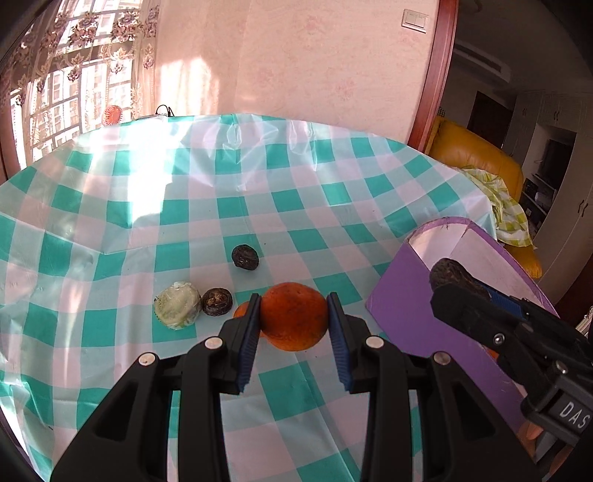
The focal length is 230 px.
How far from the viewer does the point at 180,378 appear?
0.064 m

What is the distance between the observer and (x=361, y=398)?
0.201 meters

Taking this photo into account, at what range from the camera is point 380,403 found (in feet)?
0.165

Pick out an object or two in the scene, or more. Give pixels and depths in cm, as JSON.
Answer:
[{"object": "checked tabletop", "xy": [111, 207], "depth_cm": 31.5}, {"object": "small dark fruit", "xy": [217, 301], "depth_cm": 24.9}]

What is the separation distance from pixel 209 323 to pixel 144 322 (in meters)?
0.085

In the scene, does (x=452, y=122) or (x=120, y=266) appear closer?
(x=120, y=266)

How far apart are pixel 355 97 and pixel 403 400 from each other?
0.873 m

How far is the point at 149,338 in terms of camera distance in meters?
0.210

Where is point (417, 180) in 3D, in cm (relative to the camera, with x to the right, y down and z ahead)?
(28.1, -14.5, 45.7)

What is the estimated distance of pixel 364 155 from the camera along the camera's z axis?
52.9 cm

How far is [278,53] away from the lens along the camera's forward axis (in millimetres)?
691

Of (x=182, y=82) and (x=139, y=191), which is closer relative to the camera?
(x=139, y=191)

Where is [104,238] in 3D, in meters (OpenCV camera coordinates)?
(-0.319, -0.009, 0.283)

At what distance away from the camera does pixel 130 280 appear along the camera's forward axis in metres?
0.261

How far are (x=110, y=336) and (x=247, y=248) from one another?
23.0 cm

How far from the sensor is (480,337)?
0.218 feet

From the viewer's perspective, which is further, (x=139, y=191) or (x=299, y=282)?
(x=139, y=191)

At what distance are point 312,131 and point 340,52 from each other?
1.517ft
